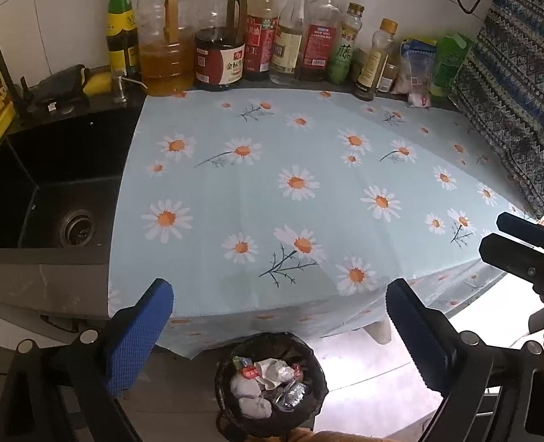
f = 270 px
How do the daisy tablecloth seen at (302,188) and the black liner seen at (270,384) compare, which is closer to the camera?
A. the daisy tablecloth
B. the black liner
A. the daisy tablecloth
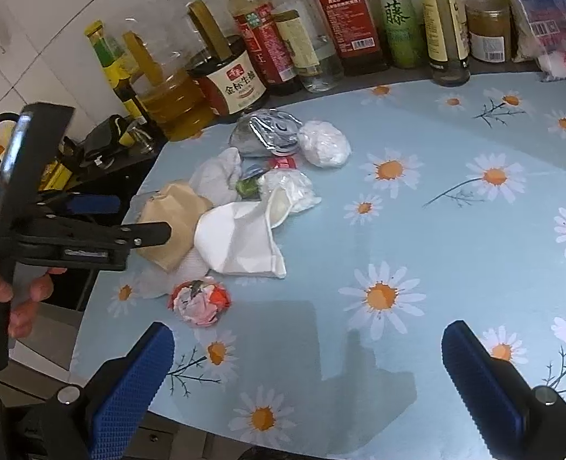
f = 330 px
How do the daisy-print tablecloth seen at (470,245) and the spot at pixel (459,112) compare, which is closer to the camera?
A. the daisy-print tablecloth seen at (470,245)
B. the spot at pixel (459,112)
A. the daisy-print tablecloth seen at (470,245)
